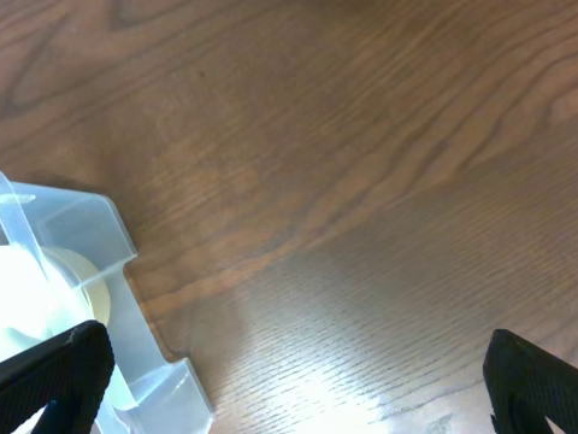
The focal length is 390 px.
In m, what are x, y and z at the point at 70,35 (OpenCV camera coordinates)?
(-0.196, -0.163, 0.349)

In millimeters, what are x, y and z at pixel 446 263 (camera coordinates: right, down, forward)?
(130, 38, 322)

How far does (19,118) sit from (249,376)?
0.32 m

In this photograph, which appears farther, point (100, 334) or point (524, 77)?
point (524, 77)

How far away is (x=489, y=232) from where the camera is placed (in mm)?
315

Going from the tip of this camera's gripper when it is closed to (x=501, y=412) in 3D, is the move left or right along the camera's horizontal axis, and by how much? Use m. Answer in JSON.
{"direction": "right", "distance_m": 0.046}

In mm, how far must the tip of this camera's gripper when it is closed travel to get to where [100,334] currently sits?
47

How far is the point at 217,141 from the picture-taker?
339 mm

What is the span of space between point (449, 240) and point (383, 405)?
0.504ft

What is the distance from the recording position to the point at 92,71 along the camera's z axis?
0.35 m

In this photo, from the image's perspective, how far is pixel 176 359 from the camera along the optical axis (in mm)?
359

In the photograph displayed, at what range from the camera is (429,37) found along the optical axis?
0.31 m

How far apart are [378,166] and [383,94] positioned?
0.06 m

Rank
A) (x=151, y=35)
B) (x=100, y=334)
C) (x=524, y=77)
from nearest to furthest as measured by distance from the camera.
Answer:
(x=100, y=334)
(x=524, y=77)
(x=151, y=35)

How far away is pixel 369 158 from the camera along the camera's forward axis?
32.3cm

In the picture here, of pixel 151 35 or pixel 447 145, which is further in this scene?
pixel 151 35

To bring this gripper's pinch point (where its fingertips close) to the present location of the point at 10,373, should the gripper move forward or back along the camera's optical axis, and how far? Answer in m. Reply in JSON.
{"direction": "back", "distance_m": 0.023}

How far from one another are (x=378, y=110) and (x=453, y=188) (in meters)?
0.09

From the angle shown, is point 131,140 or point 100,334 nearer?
point 100,334

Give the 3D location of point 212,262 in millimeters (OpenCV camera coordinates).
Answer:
(-68, 40, 347)

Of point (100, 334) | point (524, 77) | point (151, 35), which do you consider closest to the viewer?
point (100, 334)

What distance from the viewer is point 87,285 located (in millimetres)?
296

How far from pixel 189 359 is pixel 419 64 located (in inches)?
12.75

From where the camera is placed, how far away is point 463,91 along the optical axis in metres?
0.31

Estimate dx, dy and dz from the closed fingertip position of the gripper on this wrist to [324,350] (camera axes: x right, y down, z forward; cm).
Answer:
(3.0, 8.2, 24.5)

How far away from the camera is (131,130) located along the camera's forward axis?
348mm

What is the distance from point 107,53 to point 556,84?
376mm
